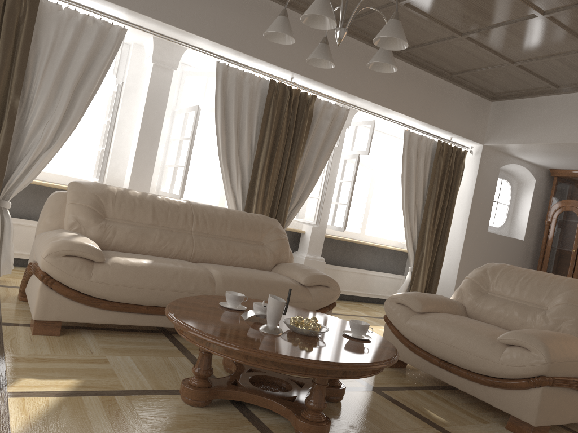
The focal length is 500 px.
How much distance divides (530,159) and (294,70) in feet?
12.0

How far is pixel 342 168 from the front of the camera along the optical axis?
6.05 meters

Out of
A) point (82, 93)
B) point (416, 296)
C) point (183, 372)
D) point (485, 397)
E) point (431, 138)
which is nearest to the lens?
point (183, 372)

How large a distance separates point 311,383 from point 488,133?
15.6 feet

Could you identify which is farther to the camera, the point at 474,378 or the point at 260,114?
the point at 260,114

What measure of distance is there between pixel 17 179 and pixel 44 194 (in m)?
0.80

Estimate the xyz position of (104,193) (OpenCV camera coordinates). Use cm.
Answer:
(-131, -16, 355)

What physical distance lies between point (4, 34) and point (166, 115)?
1710 millimetres

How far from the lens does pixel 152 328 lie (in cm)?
339

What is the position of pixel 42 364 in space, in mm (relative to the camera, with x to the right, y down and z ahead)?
(-1180, 709, 2397)

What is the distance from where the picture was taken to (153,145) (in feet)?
15.5

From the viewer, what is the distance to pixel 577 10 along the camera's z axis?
3821 mm

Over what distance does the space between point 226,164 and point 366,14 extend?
6.20 ft

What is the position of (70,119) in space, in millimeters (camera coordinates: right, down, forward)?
(-1750, -777, 4016)

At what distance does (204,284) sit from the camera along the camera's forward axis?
3.25 meters

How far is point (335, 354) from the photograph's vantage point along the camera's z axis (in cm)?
212

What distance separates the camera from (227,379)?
96.4 inches

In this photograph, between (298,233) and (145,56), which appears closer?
(145,56)

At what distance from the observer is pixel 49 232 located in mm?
3124

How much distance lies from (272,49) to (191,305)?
9.78 feet

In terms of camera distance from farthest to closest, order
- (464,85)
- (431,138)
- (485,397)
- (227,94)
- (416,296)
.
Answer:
(431,138)
(464,85)
(227,94)
(416,296)
(485,397)

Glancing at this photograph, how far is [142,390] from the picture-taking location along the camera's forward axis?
7.61 feet
